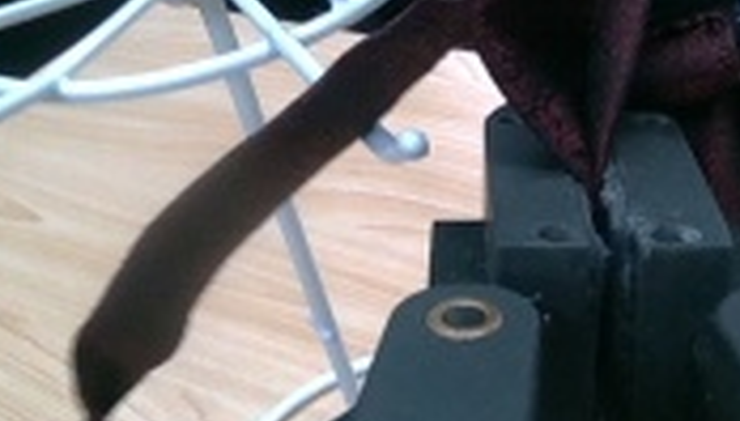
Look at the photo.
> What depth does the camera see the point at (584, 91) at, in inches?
The point at (584, 91) sits about 3.5 in away.
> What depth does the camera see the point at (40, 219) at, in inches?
The point at (40, 219) sits about 19.5 in away.
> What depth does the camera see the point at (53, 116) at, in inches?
The point at (53, 116) sits about 22.5 in away.
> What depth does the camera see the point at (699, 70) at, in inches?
The point at (699, 70) sits about 3.6 in away.
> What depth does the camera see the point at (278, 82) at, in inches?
The point at (278, 82) sits about 21.2 in away.
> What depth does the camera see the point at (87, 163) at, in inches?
The point at (87, 163) sits about 20.6 in away.
